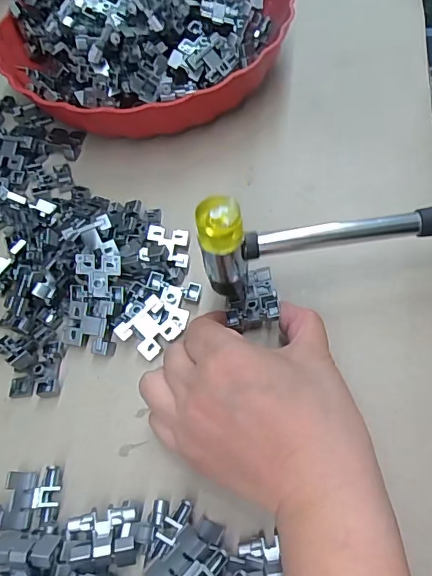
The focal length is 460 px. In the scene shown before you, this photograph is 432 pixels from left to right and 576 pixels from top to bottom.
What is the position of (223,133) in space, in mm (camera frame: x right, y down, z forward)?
(7, -123, 368)

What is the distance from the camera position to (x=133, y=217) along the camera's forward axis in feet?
1.056

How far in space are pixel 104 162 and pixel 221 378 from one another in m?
0.245

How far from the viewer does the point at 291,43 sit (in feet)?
1.361

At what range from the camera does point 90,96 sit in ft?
1.234

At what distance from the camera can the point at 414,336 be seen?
0.257 metres

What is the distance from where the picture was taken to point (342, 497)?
0.563 ft

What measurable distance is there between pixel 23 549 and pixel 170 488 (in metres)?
0.069

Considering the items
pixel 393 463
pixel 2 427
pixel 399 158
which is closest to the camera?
pixel 393 463

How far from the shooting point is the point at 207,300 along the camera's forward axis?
293 millimetres

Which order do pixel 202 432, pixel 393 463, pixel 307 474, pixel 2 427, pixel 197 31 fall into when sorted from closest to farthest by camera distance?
pixel 307 474, pixel 202 432, pixel 393 463, pixel 2 427, pixel 197 31

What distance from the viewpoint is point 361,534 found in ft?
0.543

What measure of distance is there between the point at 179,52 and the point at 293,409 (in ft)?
0.997

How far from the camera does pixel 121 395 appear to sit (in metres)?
0.267

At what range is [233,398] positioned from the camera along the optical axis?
19.2 centimetres

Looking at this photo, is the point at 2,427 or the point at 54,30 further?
the point at 54,30

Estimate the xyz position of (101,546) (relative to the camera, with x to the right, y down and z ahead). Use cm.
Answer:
(-5.1, 11.7, 20.8)

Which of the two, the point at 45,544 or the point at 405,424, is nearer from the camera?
the point at 45,544

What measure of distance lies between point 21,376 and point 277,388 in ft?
0.549

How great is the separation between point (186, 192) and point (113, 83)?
10.6cm

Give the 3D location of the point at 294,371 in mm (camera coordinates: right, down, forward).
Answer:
(35, 37, 199)

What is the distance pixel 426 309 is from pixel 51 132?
0.325m

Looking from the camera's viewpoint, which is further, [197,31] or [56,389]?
[197,31]
